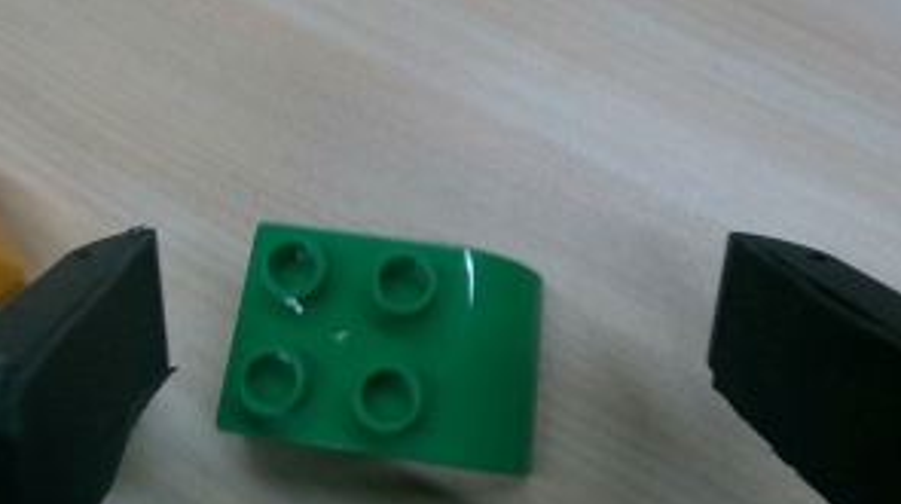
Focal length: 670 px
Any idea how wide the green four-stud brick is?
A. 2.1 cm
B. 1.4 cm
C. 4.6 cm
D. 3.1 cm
D
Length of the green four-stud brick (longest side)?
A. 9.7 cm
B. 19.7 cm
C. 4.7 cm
C
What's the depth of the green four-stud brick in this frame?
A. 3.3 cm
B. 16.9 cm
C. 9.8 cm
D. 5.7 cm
C
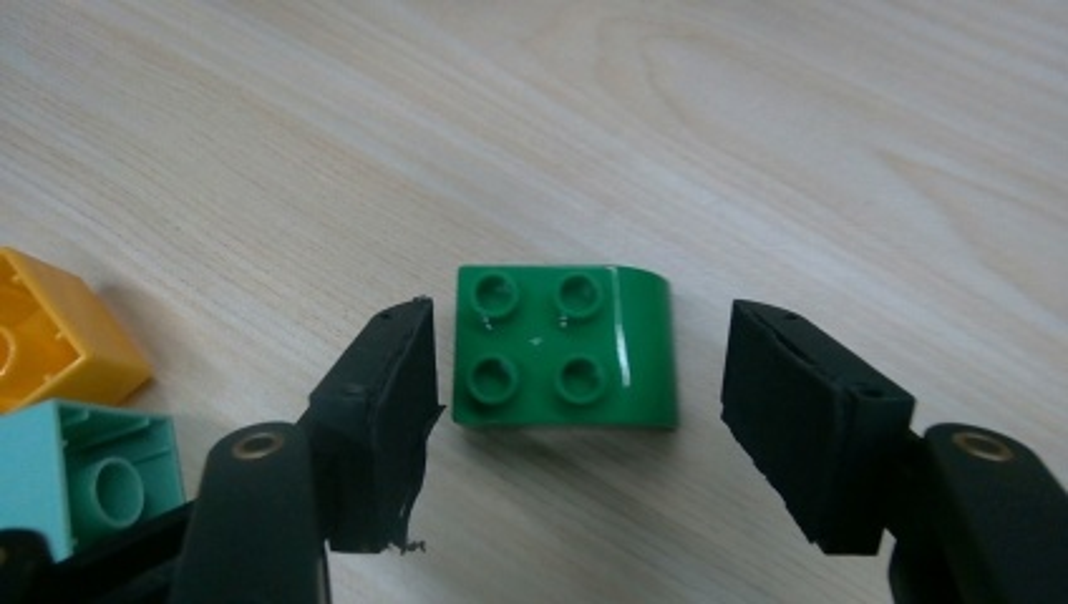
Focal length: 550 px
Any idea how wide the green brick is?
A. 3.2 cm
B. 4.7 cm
A
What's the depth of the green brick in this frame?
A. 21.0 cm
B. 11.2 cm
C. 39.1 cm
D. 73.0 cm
B
